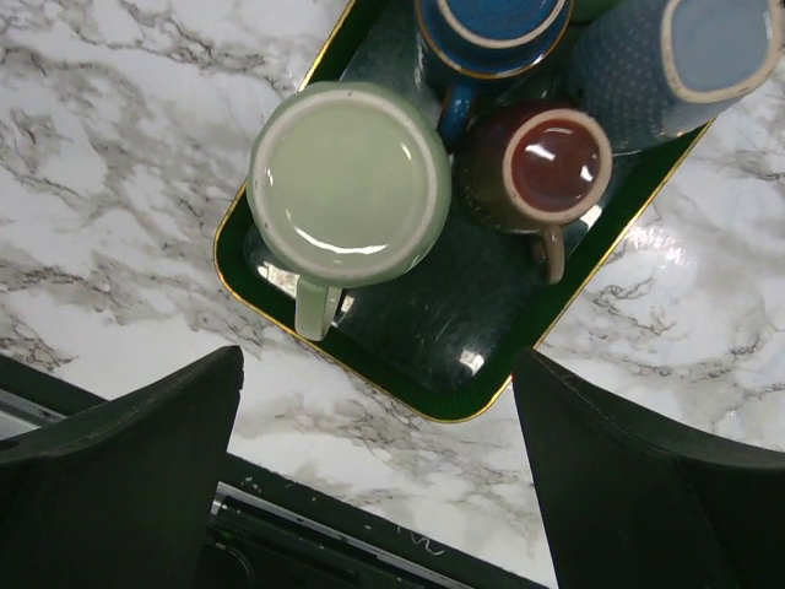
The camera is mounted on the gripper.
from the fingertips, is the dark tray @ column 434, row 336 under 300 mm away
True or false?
true
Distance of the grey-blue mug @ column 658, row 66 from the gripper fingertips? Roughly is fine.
about 148 mm
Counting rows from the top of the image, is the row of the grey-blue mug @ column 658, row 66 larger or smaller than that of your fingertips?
smaller
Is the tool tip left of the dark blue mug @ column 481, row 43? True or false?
true
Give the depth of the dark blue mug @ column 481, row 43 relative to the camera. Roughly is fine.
about 179 mm
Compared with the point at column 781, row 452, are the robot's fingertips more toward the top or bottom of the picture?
top
